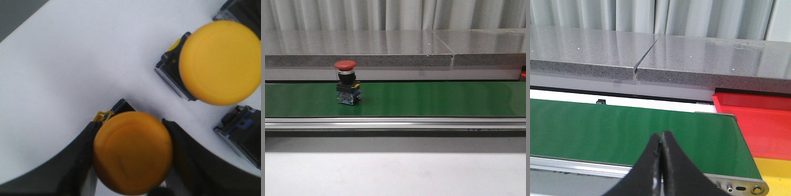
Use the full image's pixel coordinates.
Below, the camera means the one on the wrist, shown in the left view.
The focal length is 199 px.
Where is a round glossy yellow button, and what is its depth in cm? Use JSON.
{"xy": [132, 152], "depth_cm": 9.2}
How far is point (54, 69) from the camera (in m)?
0.16
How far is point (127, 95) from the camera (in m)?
0.16
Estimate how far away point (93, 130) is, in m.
0.11
